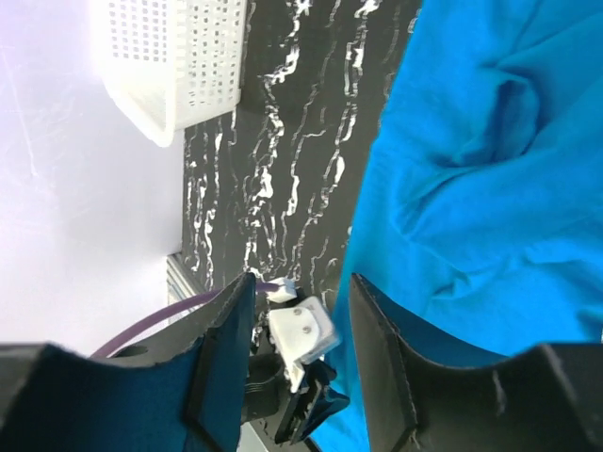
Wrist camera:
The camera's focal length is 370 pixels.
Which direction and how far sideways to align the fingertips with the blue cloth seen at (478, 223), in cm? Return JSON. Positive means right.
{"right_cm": 11.7}
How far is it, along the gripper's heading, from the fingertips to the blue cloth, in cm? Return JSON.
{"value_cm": 7.9}
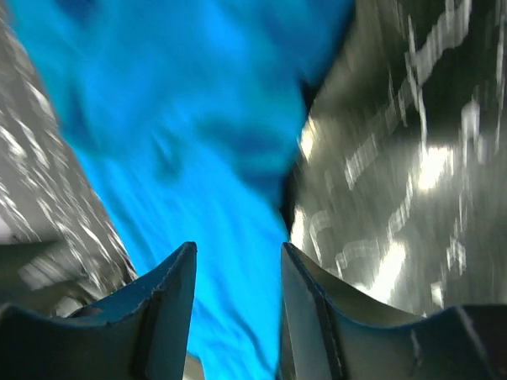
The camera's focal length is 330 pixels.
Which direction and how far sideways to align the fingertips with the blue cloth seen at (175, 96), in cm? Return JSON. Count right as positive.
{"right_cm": -3.3}
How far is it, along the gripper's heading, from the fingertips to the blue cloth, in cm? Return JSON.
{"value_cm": 7.5}
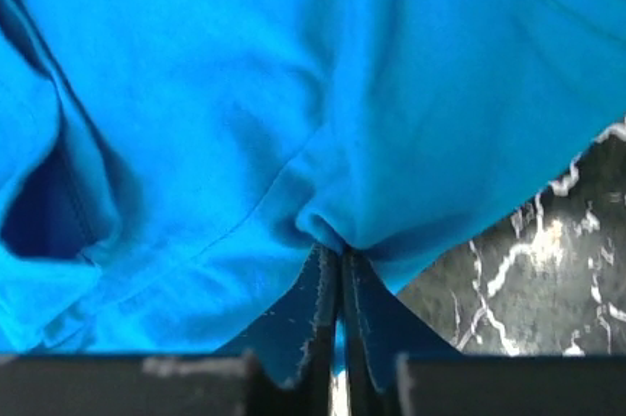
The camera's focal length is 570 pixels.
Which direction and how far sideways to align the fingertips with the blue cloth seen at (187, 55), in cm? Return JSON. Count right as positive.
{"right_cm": -3.6}
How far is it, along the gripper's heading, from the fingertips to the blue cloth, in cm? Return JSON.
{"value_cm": 3.0}
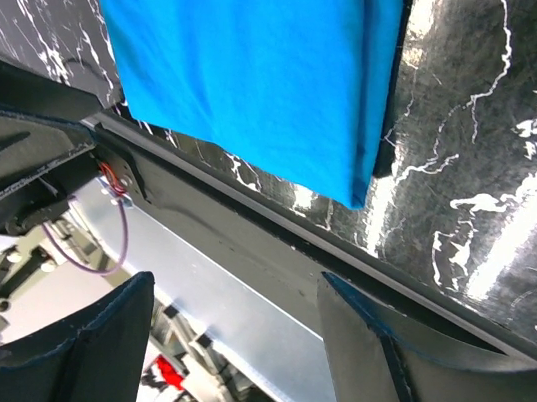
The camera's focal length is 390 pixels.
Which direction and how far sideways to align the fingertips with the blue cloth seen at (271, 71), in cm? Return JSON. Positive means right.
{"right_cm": 1.7}
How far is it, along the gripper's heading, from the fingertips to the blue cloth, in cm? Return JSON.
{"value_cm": 8.9}
